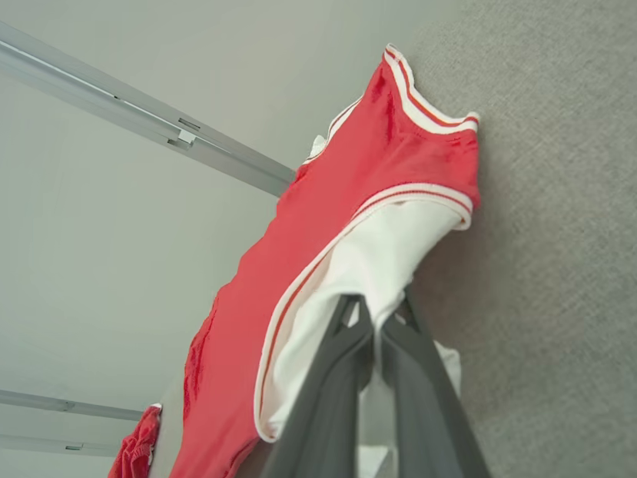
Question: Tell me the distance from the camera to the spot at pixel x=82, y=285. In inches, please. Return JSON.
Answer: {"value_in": 36.5}

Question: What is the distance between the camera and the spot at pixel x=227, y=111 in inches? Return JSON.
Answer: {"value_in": 27.2}

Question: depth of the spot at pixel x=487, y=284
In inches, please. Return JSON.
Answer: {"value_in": 6.5}

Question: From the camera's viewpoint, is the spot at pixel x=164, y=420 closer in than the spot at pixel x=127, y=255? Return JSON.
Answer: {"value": true}

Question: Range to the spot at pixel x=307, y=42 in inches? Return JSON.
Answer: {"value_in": 24.7}

